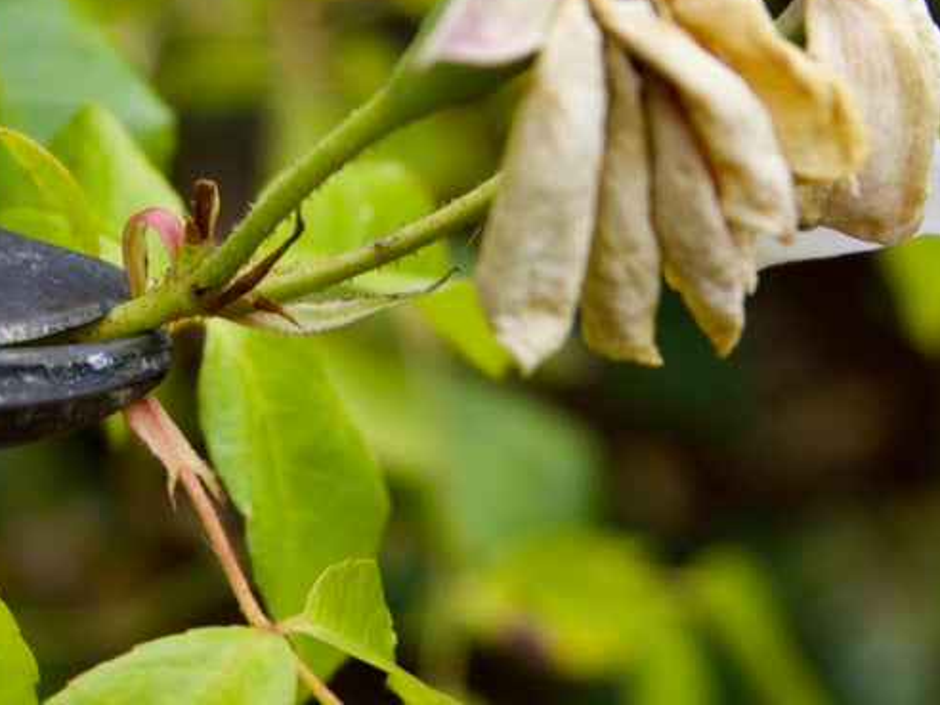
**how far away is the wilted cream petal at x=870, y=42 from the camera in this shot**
19.3 cm

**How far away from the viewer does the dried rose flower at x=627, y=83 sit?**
18.2 cm

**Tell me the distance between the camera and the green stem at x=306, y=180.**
19.5 cm

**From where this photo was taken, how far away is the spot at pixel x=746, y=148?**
18.0 cm

